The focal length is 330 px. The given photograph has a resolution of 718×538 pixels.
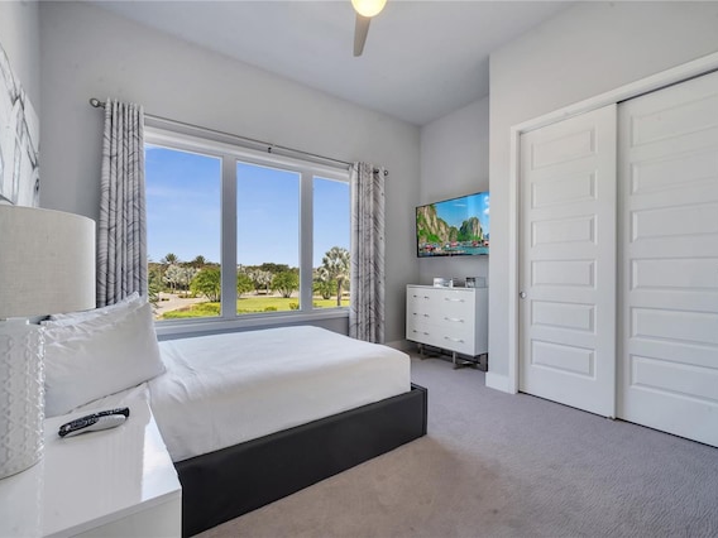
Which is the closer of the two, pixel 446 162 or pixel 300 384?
pixel 300 384

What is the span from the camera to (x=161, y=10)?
263cm

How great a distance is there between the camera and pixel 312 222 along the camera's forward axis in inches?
152

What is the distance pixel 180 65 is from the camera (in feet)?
9.68

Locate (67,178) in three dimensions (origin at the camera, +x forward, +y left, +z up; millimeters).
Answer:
(2510, 2234, 693)

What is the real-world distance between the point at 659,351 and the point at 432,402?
1626 millimetres

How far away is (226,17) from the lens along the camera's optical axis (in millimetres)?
2685

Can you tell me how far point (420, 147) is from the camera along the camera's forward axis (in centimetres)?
470

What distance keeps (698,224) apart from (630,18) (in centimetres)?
150

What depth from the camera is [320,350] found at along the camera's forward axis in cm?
209

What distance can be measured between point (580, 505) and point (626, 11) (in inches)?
123

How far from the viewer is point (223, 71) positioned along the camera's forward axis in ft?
10.4

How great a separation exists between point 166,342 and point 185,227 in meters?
1.23

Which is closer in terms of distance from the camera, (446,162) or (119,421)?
(119,421)

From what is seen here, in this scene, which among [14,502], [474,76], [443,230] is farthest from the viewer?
[443,230]

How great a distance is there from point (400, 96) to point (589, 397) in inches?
141

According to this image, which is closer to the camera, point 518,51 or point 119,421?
point 119,421

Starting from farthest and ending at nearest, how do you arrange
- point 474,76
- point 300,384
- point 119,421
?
point 474,76, point 300,384, point 119,421

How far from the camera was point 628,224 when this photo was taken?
2373 millimetres

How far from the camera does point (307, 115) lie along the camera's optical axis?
3.70m

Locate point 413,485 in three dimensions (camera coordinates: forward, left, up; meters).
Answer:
(1.69, -0.28, -1.12)

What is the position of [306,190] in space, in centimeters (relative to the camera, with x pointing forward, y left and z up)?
(384, 61, 93)

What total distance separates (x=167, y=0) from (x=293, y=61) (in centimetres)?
110
